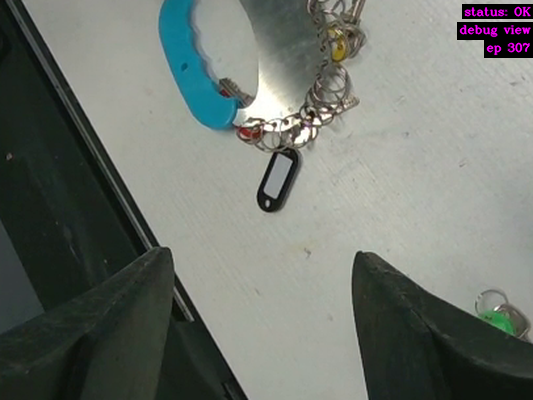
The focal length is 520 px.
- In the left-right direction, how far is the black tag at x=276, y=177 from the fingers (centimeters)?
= right 0.6
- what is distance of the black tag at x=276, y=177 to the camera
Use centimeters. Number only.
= 35.9
